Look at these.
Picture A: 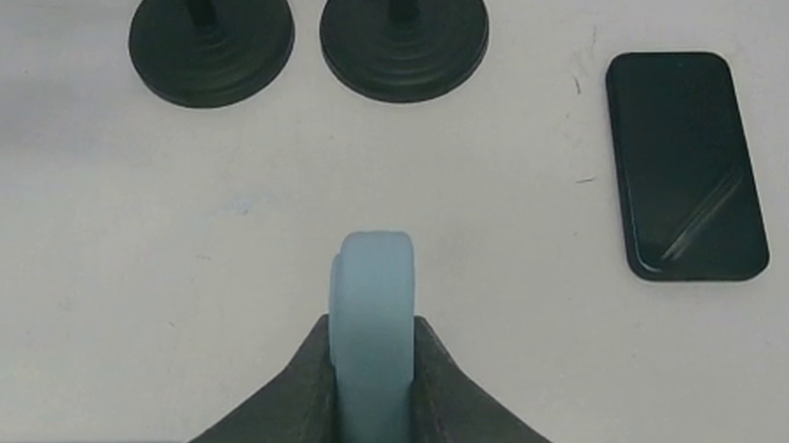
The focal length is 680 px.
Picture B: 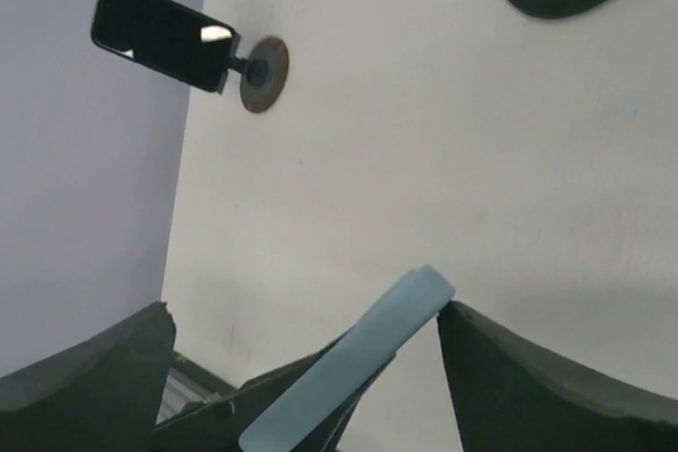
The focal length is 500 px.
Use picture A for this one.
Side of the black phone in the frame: right.
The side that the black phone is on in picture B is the left.
